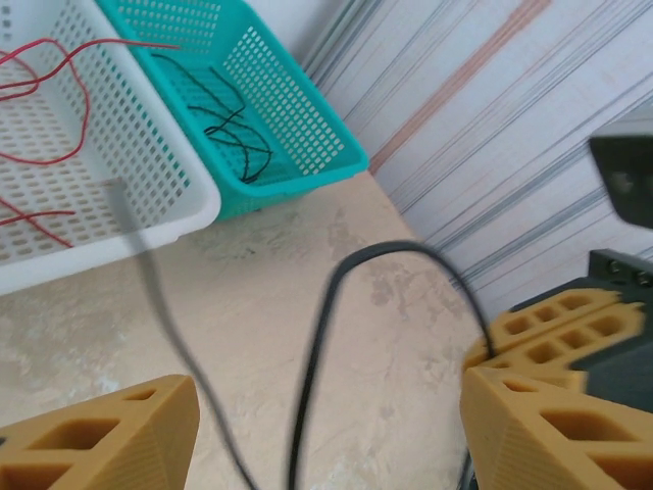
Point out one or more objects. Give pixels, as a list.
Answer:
- black cable (310, 361)

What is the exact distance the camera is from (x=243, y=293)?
450 mm

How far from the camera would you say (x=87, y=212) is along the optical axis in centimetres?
38.4

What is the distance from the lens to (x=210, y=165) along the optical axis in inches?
15.36

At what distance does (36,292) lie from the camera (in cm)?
32.7

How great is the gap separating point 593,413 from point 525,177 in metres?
0.695

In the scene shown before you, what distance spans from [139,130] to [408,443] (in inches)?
18.00

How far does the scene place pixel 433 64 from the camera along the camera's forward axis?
0.727 metres

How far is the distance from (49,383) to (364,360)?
0.334m

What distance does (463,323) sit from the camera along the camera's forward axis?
26.99 inches

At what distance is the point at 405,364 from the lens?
54.2 cm

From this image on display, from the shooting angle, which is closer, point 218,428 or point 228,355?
point 218,428

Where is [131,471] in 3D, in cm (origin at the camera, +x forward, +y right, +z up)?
(6.3, -3.1, -3.7)

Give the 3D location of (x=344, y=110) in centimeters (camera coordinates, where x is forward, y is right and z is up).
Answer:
(86.1, 4.8, 28.5)

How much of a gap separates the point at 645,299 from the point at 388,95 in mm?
721

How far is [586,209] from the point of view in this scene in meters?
0.638

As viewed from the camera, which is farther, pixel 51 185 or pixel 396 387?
pixel 396 387

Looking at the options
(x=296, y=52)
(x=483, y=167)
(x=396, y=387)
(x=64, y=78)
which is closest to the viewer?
(x=64, y=78)
